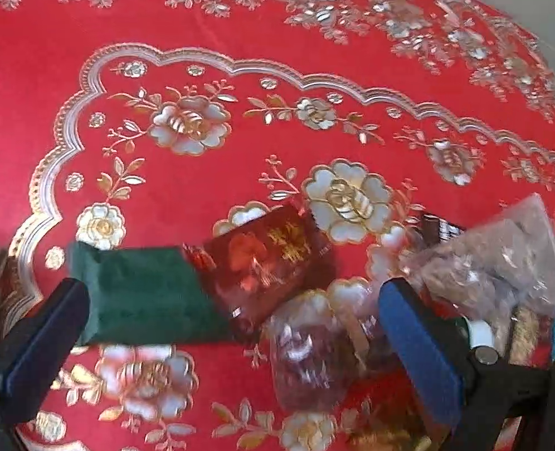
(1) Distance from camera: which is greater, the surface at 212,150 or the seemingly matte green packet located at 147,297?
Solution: The surface at 212,150
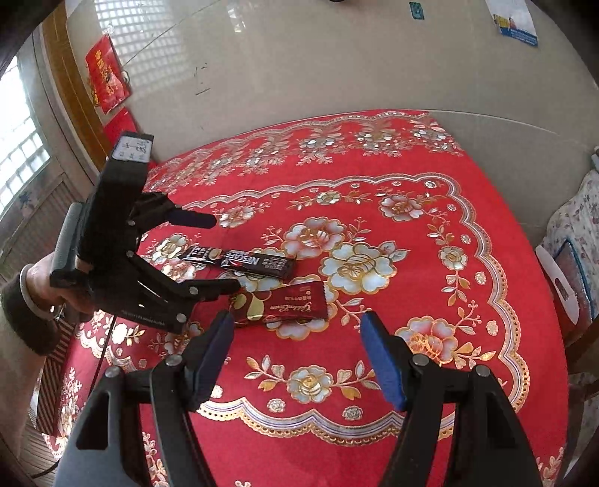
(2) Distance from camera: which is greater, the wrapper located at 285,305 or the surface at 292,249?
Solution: The surface at 292,249
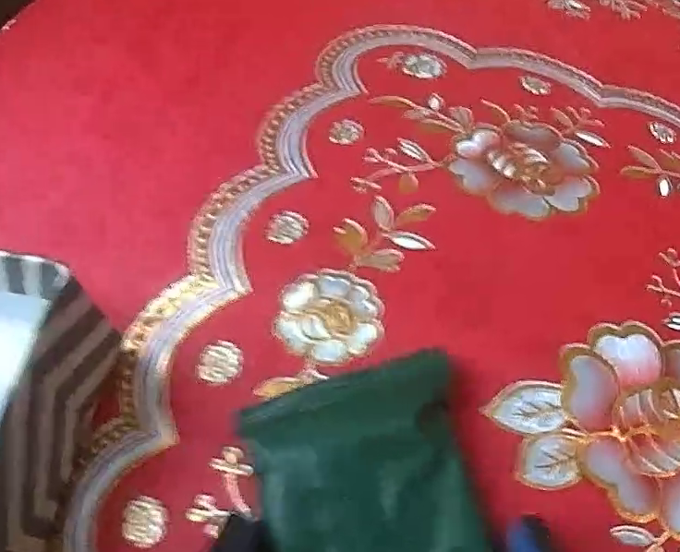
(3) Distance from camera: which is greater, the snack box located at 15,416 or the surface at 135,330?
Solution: The surface at 135,330
